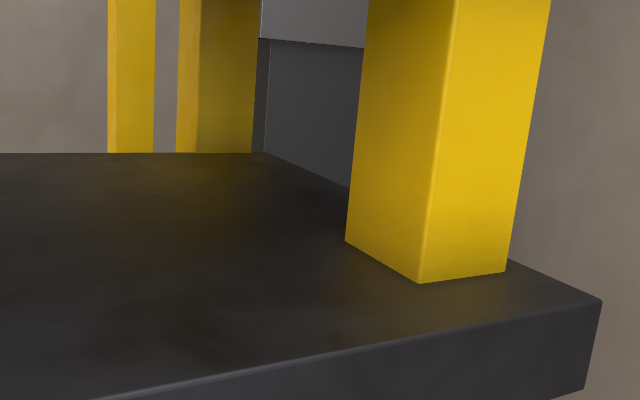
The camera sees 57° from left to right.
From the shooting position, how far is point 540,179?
1.91 meters

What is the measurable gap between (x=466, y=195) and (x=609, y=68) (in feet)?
5.34

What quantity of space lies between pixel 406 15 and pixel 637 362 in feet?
5.55

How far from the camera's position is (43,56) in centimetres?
172.5

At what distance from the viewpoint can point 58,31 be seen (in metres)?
1.73

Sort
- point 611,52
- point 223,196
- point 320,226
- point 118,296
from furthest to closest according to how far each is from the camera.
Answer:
point 611,52, point 223,196, point 320,226, point 118,296

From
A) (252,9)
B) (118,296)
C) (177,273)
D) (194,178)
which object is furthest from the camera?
(252,9)

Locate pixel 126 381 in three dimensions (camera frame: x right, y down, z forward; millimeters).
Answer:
(-60, 56, 183)

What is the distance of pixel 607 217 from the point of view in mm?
1708

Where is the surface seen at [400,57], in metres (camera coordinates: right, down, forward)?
(0.040, -0.070, 0.291)

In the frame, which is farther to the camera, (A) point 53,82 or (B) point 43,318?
(A) point 53,82

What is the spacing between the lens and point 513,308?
267mm

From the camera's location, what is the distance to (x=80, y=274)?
0.859 feet

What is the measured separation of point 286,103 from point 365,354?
1300 mm

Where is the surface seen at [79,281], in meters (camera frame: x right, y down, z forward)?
(-0.104, 0.035, 0.254)

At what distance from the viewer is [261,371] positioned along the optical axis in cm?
19.9

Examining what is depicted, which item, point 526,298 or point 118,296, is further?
point 526,298

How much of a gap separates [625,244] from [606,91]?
0.44 metres

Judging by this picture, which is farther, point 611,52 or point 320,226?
point 611,52

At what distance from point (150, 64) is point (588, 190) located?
136.4cm

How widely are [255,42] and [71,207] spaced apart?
28.6 cm

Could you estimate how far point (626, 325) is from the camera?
1.67 meters

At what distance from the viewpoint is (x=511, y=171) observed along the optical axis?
29.8cm
